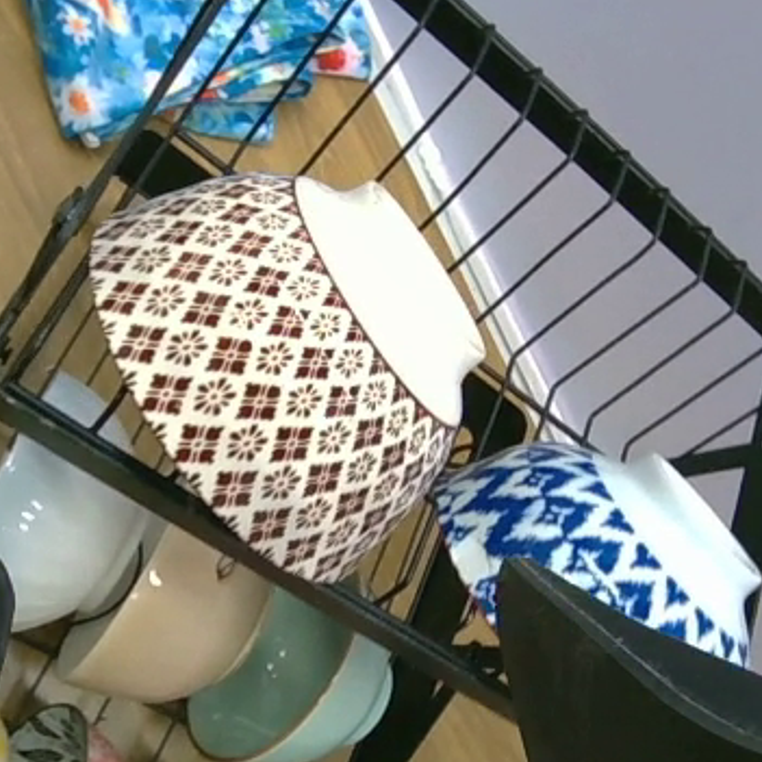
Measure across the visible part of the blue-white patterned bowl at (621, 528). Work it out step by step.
Real span ≈ 9.2 cm
Edge pixels: (439, 518), (756, 569)
Span in the image = √((756 - 439)² + (569 - 518)²) = 321 px
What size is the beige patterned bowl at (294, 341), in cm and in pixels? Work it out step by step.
Real span ≈ 9.5 cm
Edge pixels: (195, 187), (403, 513)
Span in the image = √((403 - 195)² + (513 - 187)²) = 387 px
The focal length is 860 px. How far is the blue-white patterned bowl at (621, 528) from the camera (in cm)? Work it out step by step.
Distance from the camera = focal length × real span / span in the image = 860 × 9.2 / 321 = 24.6 cm
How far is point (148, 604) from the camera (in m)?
0.335
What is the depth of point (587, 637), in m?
0.104
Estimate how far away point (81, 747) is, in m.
0.339
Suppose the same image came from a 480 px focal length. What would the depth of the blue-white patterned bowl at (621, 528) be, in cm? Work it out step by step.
Distance from the camera = focal length × real span / span in the image = 480 × 9.2 / 321 = 13.8 cm
